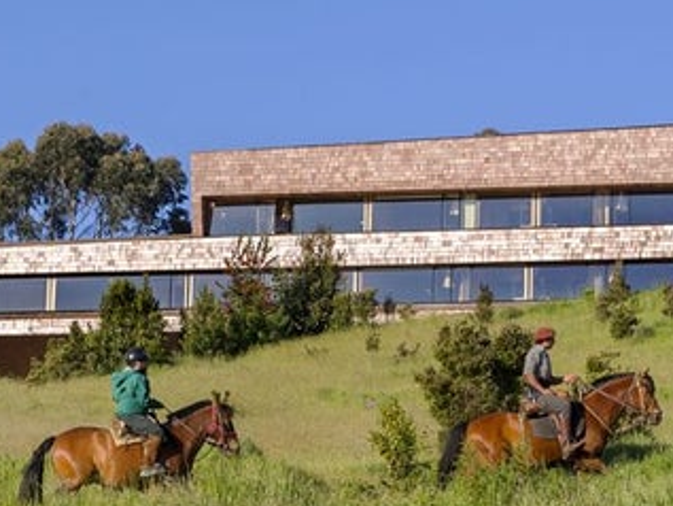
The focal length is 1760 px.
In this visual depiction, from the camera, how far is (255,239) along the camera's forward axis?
59255mm

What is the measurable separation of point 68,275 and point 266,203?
23.1ft

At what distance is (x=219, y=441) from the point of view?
20681 millimetres

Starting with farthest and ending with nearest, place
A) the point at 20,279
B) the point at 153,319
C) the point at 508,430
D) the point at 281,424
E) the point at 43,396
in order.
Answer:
the point at 20,279 → the point at 153,319 → the point at 43,396 → the point at 281,424 → the point at 508,430

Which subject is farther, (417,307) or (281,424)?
(417,307)

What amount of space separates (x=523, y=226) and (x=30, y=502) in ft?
128

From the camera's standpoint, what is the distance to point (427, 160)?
58459mm

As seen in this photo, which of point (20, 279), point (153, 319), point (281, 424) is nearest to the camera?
point (281, 424)

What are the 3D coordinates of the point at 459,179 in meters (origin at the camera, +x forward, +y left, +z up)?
(57.91, -4.05, 2.41)

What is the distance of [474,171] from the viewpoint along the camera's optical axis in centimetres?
5786

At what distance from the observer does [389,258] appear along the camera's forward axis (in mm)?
58010

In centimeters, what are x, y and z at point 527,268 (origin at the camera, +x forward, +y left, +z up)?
(5664, -616, -51)

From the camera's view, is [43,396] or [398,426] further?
[43,396]

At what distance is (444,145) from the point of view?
58307 millimetres

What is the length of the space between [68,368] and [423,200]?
49.1 feet

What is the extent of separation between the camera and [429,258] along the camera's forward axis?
57567mm

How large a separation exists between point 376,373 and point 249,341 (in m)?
8.86

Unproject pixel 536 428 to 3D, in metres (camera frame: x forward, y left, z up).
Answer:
(19.83, -2.26, -1.99)

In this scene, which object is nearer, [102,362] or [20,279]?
[102,362]

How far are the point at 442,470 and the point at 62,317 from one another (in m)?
41.1

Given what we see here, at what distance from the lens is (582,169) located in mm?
56557

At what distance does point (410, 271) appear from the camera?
2280 inches

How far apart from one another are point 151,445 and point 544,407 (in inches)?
176
